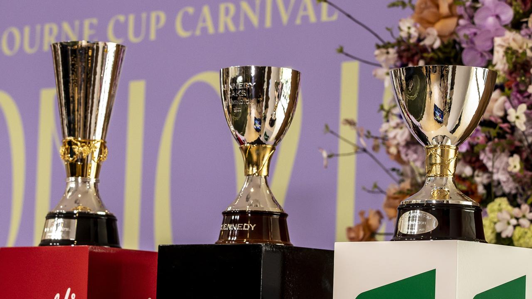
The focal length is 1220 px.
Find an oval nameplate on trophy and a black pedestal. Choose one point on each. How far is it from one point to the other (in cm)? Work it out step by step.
Oval nameplate on trophy: at (416, 222), depth ≈ 207.1 cm
Black pedestal: at (243, 272), depth ≈ 209.7 cm
Difference across the image ≈ 30.7 cm
Depth difference = 209.7 - 207.1 = 2.6 cm
Total distance = √(difference across the image² + depth difference²) = √(30.7² + 2.6²) = 30.8 cm
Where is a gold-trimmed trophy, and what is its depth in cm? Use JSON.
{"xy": [84, 141], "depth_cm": 253.5}
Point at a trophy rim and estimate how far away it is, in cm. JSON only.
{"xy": [443, 65], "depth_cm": 208.2}
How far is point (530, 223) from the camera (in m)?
2.442
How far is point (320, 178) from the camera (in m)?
3.310
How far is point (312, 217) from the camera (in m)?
3.316
